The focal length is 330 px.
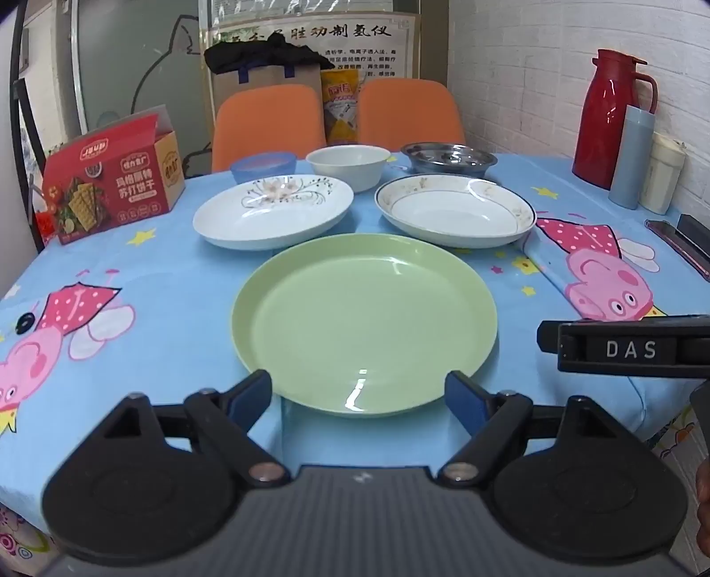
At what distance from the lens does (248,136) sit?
882 mm

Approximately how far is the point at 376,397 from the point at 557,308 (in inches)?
6.67

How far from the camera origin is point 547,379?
7.37 inches

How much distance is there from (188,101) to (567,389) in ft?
5.401

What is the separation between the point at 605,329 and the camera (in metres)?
0.110

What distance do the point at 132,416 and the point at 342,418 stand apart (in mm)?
119

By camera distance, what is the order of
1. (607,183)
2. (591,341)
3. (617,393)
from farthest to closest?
(607,183) > (617,393) > (591,341)

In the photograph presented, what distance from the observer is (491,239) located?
0.888 ft

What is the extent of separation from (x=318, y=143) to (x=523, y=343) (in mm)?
873

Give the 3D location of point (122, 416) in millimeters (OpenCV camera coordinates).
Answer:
(-68, 34, 69)

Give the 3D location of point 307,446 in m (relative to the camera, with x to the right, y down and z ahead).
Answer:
(-0.031, 0.079, 0.159)

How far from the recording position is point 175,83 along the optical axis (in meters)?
1.079

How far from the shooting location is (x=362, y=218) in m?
0.367

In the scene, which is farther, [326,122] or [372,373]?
[326,122]

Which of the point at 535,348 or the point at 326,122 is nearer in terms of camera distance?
the point at 535,348

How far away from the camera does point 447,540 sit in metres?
0.041

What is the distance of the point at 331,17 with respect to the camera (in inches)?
40.59

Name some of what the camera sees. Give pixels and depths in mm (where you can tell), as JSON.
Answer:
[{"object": "white ceramic bowl", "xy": [349, 167], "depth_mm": 384}, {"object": "stainless steel bowl", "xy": [448, 158]}, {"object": "small blue translucent bowl", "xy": [263, 165]}, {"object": "white floral-patterned plate", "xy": [273, 213], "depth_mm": 383}, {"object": "table", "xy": [169, 311], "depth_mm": 243}, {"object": "round pale green plastic plate", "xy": [364, 324], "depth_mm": 231}]
